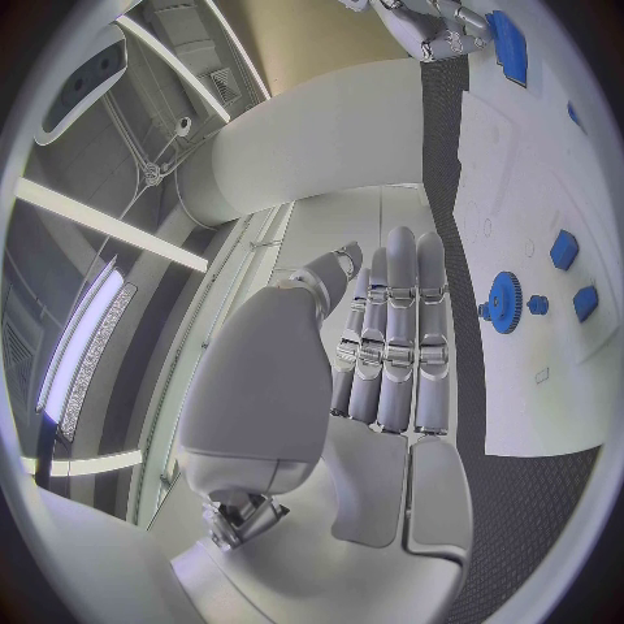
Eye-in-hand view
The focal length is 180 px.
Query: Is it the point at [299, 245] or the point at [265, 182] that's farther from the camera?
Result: point at [299, 245]
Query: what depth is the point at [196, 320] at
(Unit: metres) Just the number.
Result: 1.4
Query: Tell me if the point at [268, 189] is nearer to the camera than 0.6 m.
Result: no
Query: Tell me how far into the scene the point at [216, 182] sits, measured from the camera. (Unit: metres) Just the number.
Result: 1.2
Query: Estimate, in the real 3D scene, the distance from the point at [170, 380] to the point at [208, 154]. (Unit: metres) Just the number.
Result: 1.6
